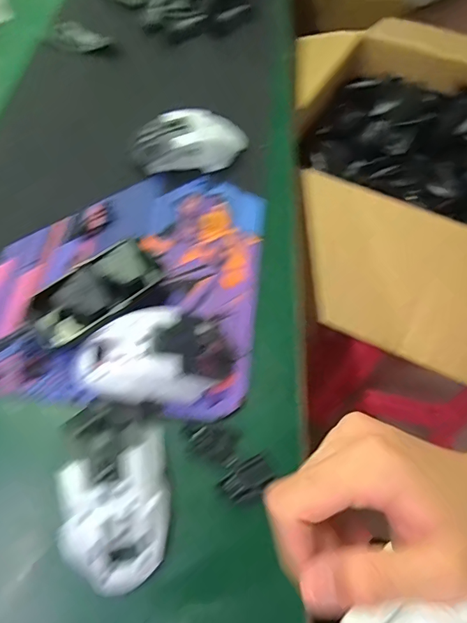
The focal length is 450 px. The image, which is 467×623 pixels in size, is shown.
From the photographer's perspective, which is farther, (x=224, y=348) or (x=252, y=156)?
(x=252, y=156)

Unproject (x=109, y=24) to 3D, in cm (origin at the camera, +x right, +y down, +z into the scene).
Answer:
(-16.4, -38.0, 59.2)

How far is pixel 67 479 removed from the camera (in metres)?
0.280

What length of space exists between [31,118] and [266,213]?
1.079ft

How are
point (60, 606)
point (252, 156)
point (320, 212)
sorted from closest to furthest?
point (60, 606) → point (252, 156) → point (320, 212)

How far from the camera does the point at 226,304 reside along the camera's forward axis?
38.6cm

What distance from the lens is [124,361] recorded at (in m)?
0.329

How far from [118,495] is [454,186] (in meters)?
0.657

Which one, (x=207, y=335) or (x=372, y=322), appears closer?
(x=207, y=335)

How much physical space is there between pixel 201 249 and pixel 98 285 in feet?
0.328

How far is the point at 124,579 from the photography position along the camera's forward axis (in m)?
0.280

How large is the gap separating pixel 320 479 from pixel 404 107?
717 millimetres

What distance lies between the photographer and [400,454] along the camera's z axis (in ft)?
0.659

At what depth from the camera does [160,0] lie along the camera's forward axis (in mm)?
620

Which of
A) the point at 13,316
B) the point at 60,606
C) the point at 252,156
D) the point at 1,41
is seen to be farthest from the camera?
the point at 1,41

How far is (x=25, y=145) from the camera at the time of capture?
1.784ft

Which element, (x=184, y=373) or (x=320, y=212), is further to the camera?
(x=320, y=212)

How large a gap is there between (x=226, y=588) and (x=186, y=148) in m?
0.388

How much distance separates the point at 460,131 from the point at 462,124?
0.011m

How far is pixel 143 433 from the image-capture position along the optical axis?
31.8cm

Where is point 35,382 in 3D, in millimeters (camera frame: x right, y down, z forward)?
(-152, 54, 342)

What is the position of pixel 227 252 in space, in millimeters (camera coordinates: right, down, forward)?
(-6, -55, 418)

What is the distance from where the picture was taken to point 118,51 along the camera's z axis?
1.911 ft
